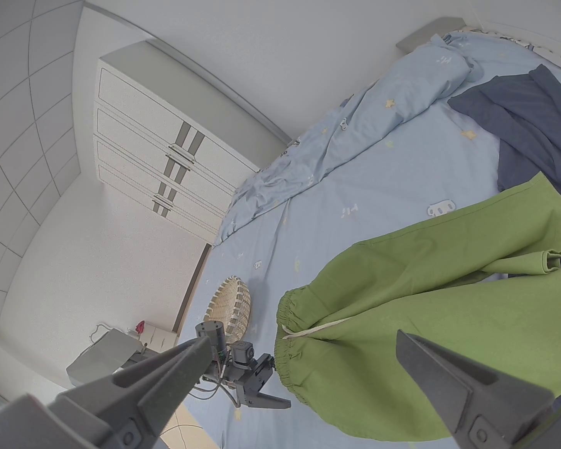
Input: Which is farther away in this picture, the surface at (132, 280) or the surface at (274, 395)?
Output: The surface at (132, 280).
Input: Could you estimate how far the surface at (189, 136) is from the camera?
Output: 4.4 feet.
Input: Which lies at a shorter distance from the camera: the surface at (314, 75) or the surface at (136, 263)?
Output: The surface at (314, 75).
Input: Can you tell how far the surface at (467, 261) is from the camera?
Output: 0.6 feet.
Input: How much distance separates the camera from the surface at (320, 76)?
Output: 4.2 feet.
